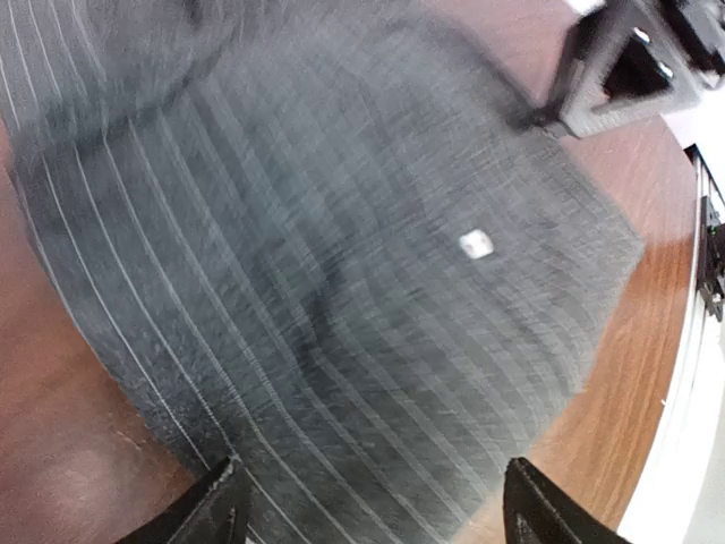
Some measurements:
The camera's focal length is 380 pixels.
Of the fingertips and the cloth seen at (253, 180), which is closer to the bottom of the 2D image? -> the fingertips
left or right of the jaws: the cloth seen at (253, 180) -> left
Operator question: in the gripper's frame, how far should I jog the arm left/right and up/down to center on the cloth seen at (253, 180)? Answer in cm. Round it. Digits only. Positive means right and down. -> -6, -6
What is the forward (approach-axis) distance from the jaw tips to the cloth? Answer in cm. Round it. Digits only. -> 11
